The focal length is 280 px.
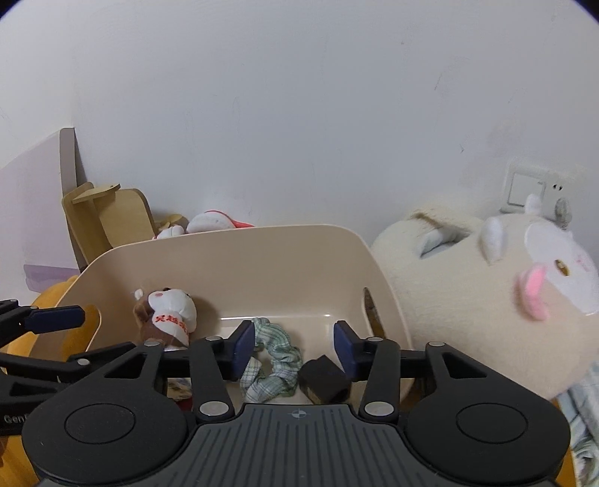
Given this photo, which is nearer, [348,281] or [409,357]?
[409,357]

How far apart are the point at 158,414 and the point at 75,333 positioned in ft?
0.86

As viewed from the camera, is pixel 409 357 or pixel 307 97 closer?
pixel 409 357

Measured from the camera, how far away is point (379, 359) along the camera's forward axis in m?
0.08

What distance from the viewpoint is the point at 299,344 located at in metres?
0.30

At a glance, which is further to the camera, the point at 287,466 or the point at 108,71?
the point at 108,71

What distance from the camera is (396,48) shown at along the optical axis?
269 mm

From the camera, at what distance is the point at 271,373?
0.838 feet

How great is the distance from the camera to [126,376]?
0.235 ft

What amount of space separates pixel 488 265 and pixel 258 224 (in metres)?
0.35

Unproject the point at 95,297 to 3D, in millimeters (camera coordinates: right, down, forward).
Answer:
(-228, 39, 247)

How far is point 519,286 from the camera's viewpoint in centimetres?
15.8

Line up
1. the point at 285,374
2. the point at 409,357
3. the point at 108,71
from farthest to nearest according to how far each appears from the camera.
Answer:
the point at 108,71 > the point at 285,374 > the point at 409,357

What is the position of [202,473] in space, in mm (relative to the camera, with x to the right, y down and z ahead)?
(-17, 38, 37)

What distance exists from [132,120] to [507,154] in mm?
611

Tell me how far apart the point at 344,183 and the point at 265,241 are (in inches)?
6.89

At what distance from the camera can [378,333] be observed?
0.722 ft

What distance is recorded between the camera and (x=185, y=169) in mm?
414

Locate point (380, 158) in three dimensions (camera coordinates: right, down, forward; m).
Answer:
(0.114, -0.146, 0.363)

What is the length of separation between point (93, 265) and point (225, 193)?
9.54 inches

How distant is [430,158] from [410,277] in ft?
0.70

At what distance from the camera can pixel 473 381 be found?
0.06m

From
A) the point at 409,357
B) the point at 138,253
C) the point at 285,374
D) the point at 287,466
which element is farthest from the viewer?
the point at 138,253
